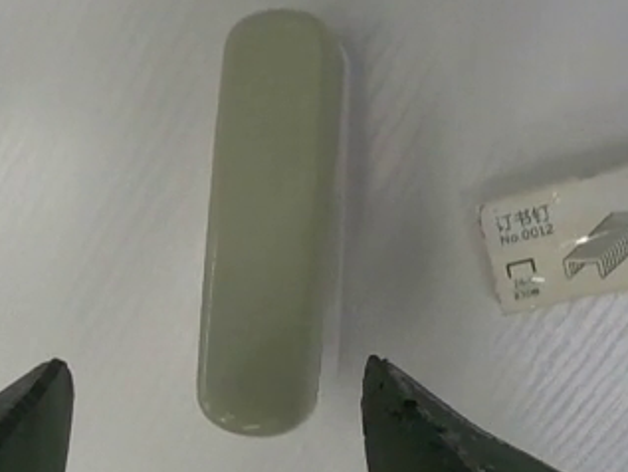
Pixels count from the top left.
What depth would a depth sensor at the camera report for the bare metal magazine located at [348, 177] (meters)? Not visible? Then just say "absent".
absent
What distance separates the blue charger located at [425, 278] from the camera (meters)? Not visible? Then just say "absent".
absent
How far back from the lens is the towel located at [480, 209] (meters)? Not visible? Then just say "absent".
absent
